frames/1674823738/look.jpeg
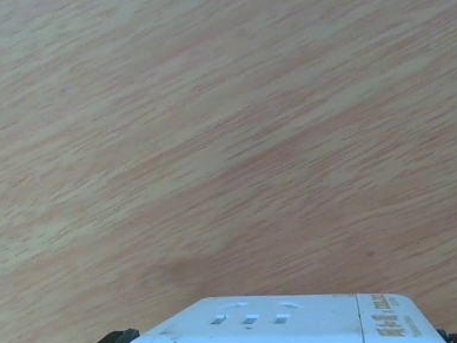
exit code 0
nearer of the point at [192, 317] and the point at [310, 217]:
point at [192, 317]
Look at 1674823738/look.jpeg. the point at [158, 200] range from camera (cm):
13.9
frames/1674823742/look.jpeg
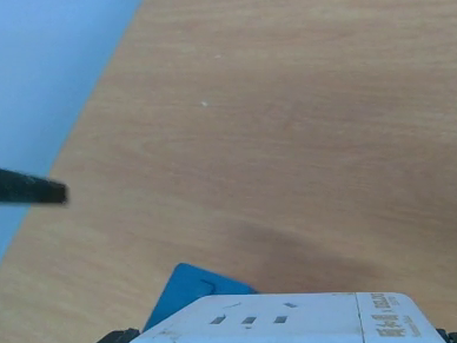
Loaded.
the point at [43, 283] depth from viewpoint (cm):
48.9
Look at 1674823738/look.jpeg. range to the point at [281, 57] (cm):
13.3
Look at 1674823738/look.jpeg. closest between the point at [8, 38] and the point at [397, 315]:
point at [397, 315]
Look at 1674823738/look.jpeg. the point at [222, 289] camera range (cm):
13.1
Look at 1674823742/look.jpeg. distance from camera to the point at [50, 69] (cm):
65.3
